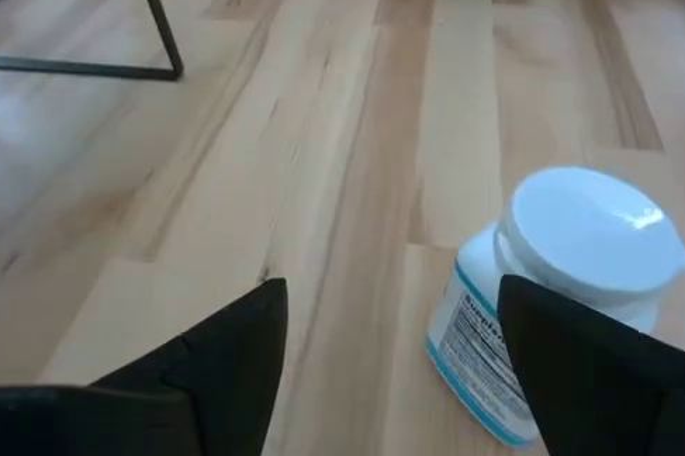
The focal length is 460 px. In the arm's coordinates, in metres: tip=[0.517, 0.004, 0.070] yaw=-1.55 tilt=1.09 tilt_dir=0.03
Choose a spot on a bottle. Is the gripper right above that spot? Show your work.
Bottle: at (591, 230)
Going straight down, the gripper lands at: (382, 406)
Offset right in the image ≈ 0.045 m
Offset up in the image ≈ 0.008 m
Image right, in the arm's axes = (cos(yaw), sin(yaw)) = (cos(-1.55), sin(-1.55)) = (0.021, -1.000)
Image up, in the arm's axes = (-sin(yaw), cos(yaw)) = (1.000, 0.021)
Move = offset right × image right + offset up × image up = 0.045 × (0.021, -1.000) + 0.008 × (1.000, 0.021) = (0.009, -0.045) m
Goal = tip + move = (0.517, 0.004) + (0.009, -0.045) = (0.526, -0.041) m
Length of the move = √(0.009² + (-0.045)²) = 0.046 m
Lined up (within 0.02 m)? 0.046 ≥ 0.02, so no
